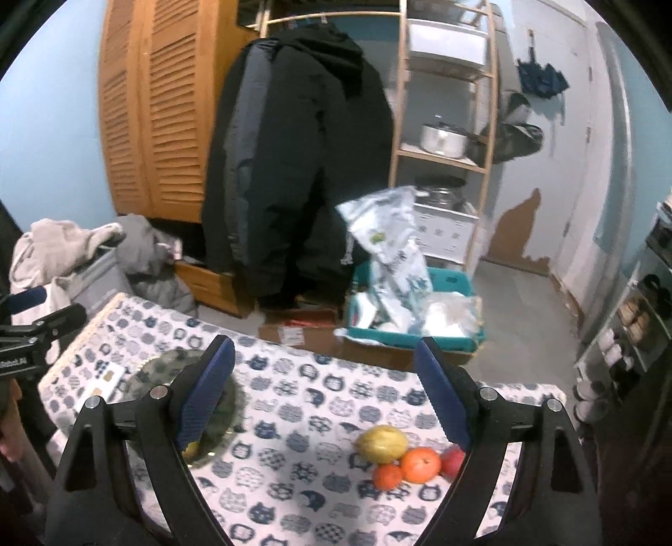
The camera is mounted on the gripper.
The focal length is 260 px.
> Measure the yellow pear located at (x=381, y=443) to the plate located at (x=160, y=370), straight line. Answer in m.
It's about 0.439 m.
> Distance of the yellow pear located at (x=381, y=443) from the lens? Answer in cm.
Somewhere near 29.8 cm.
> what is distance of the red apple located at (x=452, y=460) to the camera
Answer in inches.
It's roughly 10.5 in from the lens.
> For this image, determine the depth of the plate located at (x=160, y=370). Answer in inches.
Approximately 16.8 in.
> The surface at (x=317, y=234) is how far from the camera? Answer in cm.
Close to 70.1 cm.
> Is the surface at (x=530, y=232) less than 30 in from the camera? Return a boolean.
False
